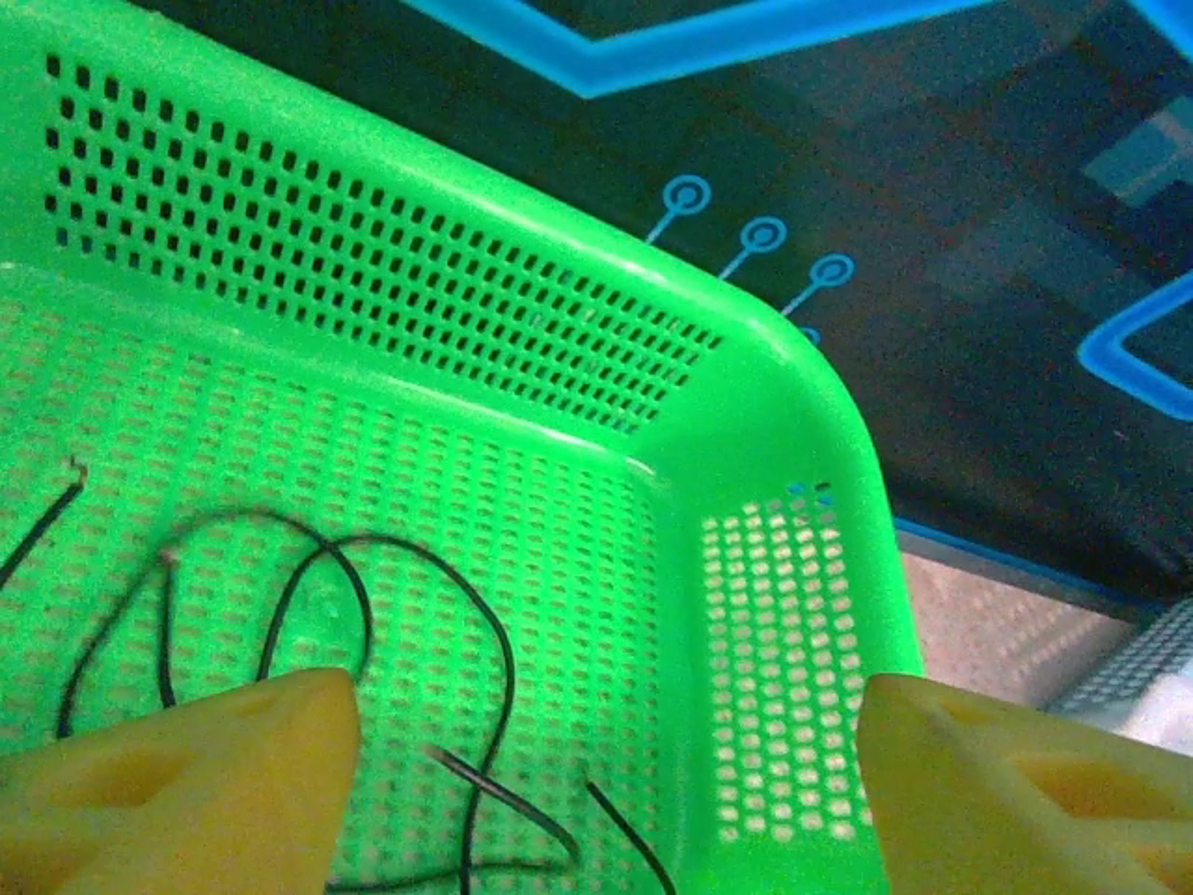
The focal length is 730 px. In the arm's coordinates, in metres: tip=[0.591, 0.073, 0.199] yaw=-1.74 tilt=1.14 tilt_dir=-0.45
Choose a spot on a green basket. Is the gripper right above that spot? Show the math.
Green basket: pixel (274, 302)
Going straight down, the gripper lands at: (308, 831)
Error right in the picture ≈ -0.057 m
Error up in the picture ≈ 0.172 m
Picture right, in the arm's axes = (cos(yaw), sin(yaw)) = (cos(-1.74), sin(-1.74)) = (-0.168, -0.986)
Picture up, in the arm's axes = (-sin(yaw), cos(yaw)) = (0.986, -0.168)
Move = error right * picture right + error up * picture up = -0.057 * (-0.168, -0.986) + 0.172 * (0.986, -0.168) = (0.179, 0.027) m
Target = tip + move = (0.591, 0.073) + (0.179, 0.027) = (0.770, 0.100) m
Distance to move = sqrt(0.179^2 + 0.027^2) = 0.181 m
Lined up (within 0.02 m)? 0.181 >= 0.02, so no
